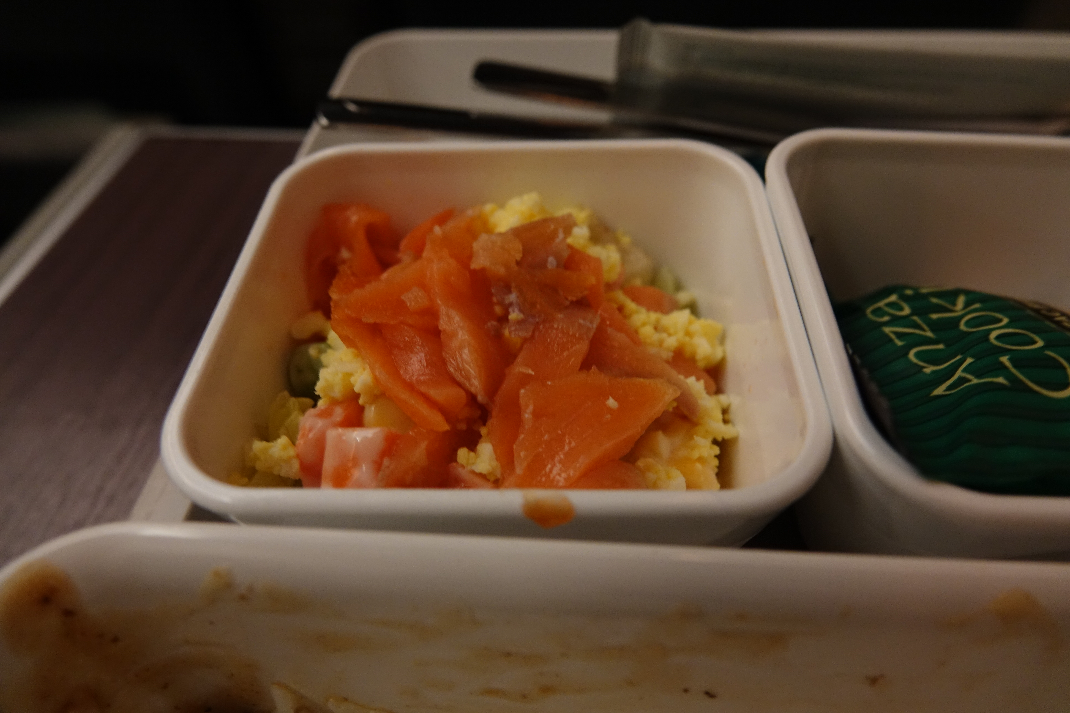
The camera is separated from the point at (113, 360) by 17 cm.
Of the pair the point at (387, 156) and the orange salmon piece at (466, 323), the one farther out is the point at (387, 156).
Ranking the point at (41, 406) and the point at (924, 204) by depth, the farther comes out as the point at (41, 406).
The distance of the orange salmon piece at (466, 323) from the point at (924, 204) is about 9 cm.
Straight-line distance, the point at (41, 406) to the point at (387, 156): 9 cm.
